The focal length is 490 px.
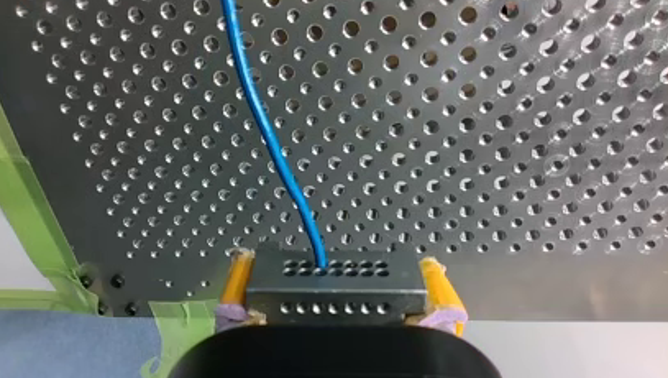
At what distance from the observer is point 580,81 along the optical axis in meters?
0.27

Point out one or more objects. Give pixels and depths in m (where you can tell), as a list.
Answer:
- blue cable (266, 129)
- grey perforated connector (334, 293): 0.109 m

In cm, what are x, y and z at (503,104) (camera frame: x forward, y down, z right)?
(27.7, -4.7, 9.4)

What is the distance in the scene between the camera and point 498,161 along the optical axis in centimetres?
29.6

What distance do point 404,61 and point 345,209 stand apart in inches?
4.16

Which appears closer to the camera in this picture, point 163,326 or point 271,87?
point 271,87

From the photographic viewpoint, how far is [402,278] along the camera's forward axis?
0.370 ft

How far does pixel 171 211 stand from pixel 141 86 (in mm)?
93

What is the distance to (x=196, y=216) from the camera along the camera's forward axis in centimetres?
35.2

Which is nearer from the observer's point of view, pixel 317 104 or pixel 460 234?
pixel 317 104

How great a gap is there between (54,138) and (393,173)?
8.96 inches

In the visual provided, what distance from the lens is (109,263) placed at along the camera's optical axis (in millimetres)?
390

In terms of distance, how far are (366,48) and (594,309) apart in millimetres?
240

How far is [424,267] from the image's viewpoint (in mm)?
127

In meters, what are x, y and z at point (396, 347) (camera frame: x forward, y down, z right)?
(0.084, 0.027, 0.011)

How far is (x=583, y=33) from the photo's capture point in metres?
0.25

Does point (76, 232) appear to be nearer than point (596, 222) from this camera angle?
No

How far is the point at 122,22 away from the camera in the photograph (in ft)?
0.93
